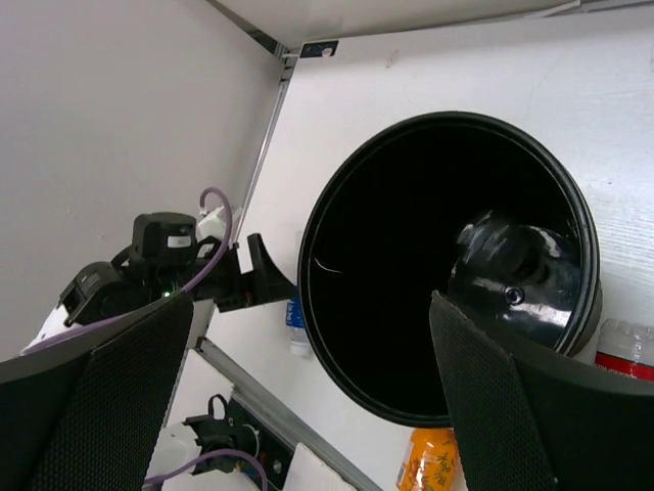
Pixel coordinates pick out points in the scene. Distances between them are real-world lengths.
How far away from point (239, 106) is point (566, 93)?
666 mm

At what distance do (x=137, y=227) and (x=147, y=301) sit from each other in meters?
0.089

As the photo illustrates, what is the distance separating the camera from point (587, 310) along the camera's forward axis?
0.224 metres

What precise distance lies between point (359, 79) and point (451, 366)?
71.8 cm

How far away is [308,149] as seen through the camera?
80.7cm

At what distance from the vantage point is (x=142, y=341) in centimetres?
11.0

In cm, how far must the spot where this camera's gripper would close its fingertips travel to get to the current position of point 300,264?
22.9

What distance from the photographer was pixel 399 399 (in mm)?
308

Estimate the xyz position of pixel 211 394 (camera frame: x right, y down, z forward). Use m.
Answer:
(-0.251, 0.308, 0.861)

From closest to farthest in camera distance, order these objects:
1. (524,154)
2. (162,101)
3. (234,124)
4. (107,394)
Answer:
(107,394)
(524,154)
(162,101)
(234,124)

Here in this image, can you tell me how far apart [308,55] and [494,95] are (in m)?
0.448

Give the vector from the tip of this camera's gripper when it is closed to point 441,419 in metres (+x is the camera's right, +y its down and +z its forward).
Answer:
(0.084, 0.097, 0.119)

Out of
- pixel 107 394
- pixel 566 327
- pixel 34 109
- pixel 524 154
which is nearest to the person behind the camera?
pixel 107 394

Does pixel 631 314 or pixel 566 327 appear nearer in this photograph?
pixel 566 327

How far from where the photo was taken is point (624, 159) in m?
0.453

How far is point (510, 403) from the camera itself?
0.274 feet

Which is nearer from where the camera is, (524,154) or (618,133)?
(524,154)

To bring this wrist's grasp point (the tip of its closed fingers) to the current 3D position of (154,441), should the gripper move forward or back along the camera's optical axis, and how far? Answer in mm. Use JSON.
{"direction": "back", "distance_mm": 30}

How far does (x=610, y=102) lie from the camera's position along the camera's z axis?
472mm

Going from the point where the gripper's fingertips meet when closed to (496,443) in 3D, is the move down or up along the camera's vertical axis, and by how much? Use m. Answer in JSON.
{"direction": "down", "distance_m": 0.027}

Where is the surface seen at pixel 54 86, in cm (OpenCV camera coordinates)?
(-45.5, -27.6, 66.0)

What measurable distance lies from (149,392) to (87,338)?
0.090ft

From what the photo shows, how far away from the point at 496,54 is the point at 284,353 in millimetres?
602

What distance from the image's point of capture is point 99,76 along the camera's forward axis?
70.2 cm

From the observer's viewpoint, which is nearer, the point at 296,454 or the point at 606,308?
the point at 606,308

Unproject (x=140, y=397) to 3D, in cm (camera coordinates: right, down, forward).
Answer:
(-5.1, 4.0, 10.9)

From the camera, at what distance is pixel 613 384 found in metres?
0.064
